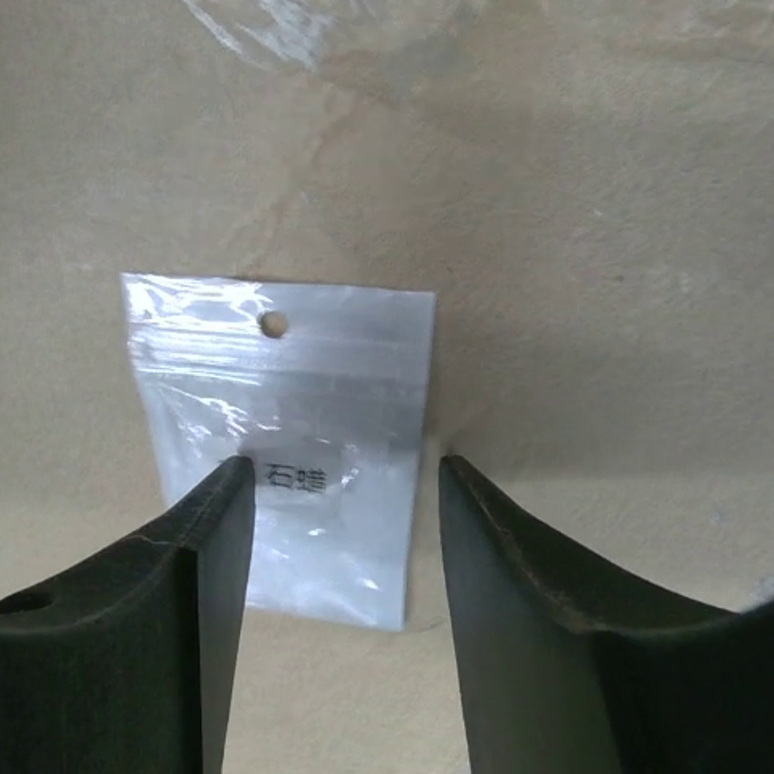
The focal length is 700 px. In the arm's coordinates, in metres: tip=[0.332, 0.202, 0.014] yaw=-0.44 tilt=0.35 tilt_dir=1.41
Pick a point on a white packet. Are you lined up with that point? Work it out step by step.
White packet: pixel (303, 402)
Spot straight below the gripper: (347, 460)
Error right in the image ~ -0.009 m
Error up in the image ~ 0.015 m
Image right, in the arm's axes = (cos(yaw), sin(yaw)) = (cos(-0.44), sin(-0.44)) = (0.905, -0.426)
Image up, in the arm's axes = (-sin(yaw), cos(yaw)) = (0.426, 0.905)
Move = error right * image right + error up * image up = -0.009 * (0.905, -0.426) + 0.015 * (0.426, 0.905) = (-0.002, 0.017) m
Target = tip + move = (0.332, 0.202) + (-0.002, 0.017) = (0.330, 0.219) m
Distance to move = sqrt((-0.002)**2 + 0.017**2) = 0.017 m
Lined up (within 0.02 m)? 0.017 < 0.02, so yes
